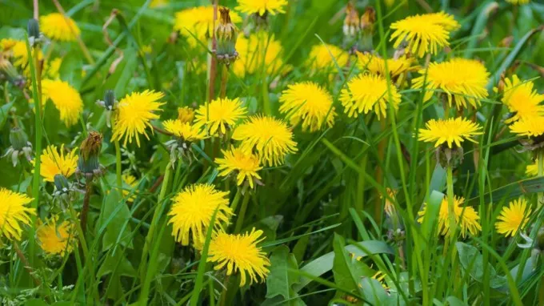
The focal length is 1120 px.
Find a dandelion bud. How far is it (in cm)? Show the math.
Pixel: (226, 38)
Edge pixels: (224, 7), (227, 64)
Apparent size = √((227 − 224)² + (64 − 7)²) = 57 px
True size ≈ 3.2 cm
Distance = focal length × true size ÷ apparent size = 1120 × 3.2 ÷ 57 = 62.9 cm
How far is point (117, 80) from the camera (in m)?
0.791
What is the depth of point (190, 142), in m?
0.589
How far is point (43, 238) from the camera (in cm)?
62.4
